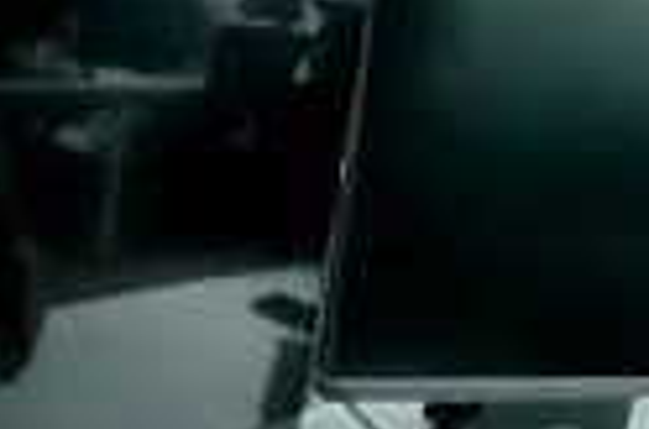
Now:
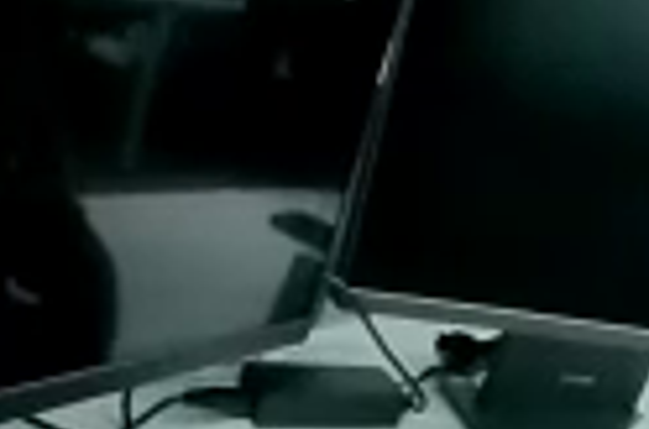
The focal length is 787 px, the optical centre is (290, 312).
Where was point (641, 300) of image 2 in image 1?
[613, 348]
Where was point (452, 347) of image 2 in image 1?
[439, 414]
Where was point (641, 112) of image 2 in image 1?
[587, 175]
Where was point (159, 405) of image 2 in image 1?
out of view
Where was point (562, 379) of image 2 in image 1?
out of view
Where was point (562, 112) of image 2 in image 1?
[513, 186]
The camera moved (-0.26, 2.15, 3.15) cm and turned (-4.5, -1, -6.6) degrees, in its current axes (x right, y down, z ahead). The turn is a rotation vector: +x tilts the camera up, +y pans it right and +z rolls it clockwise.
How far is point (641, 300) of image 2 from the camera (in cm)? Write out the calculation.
Same point in image 1: (613, 348)
Lens distortion: too large to triangulate
Depth by eye ≈ 58.6 cm
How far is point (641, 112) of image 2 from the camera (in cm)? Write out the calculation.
Same point in image 1: (587, 175)
Lens distortion: too large to triangulate
Depth by eye ≈ 51.8 cm
